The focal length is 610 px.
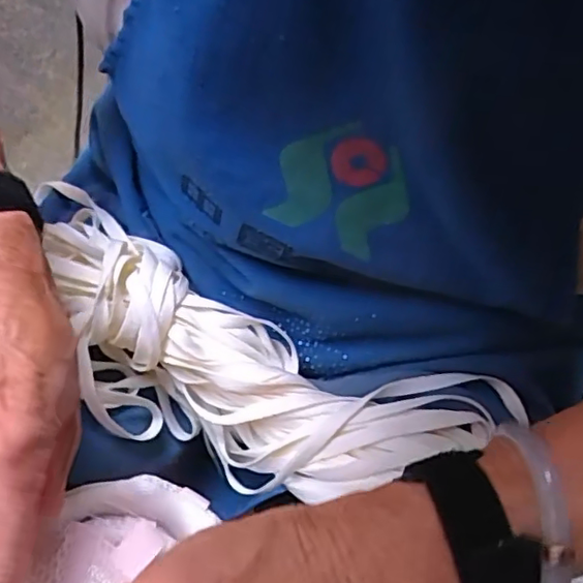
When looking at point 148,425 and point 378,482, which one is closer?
point 378,482

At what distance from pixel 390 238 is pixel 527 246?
64 mm

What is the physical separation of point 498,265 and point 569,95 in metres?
0.10

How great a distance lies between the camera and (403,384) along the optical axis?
1.080ft

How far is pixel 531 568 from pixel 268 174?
19.2 cm

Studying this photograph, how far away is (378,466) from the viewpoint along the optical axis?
0.31 meters

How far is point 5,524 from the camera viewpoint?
0.651 feet

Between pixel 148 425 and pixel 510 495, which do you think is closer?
pixel 510 495

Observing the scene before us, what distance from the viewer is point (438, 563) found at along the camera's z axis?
0.20m

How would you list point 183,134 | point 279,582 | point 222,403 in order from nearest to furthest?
1. point 279,582
2. point 183,134
3. point 222,403

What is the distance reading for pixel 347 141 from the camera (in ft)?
0.91

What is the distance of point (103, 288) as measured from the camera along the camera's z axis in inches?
12.60

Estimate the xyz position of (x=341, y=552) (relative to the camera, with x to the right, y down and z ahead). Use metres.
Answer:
(0.017, 0.090, 0.211)

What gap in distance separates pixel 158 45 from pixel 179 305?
133 millimetres

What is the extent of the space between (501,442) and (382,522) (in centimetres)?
5.5

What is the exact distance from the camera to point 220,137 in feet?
0.91

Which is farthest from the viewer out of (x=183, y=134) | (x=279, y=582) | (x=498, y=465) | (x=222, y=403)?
(x=222, y=403)

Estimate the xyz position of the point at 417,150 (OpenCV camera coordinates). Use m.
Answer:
(0.054, -0.061, 0.263)

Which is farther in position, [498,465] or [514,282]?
[514,282]

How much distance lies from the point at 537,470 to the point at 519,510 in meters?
0.02

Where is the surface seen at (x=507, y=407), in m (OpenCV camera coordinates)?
(0.115, 0.062, 0.326)

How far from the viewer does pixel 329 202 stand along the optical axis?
29.5 cm

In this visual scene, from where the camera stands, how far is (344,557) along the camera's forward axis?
210mm
